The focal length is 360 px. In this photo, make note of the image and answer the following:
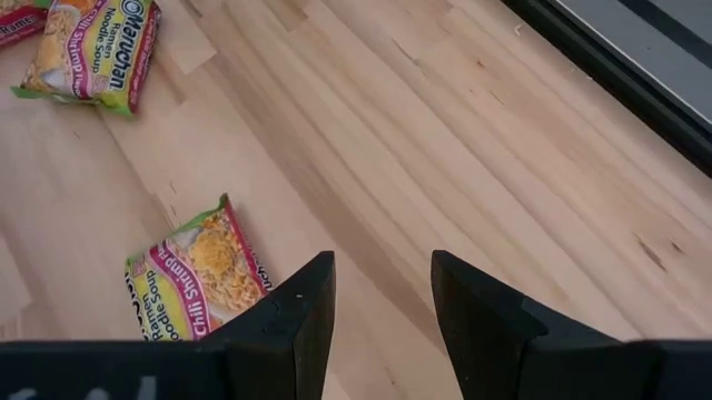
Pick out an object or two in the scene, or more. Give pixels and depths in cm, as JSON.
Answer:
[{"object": "packet", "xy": [196, 277], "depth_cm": 27.8}]

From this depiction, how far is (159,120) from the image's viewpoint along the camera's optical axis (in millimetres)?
362

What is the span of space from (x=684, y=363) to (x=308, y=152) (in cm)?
31.9

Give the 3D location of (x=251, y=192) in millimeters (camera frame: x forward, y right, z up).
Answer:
(333, -93, 10)

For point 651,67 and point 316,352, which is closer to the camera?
point 316,352

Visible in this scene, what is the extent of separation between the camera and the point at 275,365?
5.1 cm

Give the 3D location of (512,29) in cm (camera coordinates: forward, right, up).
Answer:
(35.1, 15.7, 17.1)

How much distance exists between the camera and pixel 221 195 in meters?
0.335

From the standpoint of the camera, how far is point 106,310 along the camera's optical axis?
318mm

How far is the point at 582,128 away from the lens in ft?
1.050

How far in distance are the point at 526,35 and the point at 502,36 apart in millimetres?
23

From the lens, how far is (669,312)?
0.278 m

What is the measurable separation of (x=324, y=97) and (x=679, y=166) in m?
0.317

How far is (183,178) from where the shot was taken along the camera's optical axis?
1.126 ft

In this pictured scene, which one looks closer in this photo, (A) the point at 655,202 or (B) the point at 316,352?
(B) the point at 316,352

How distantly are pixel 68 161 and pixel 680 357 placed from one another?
459 millimetres

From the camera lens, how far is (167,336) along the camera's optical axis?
0.269 m

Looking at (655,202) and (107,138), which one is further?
(107,138)
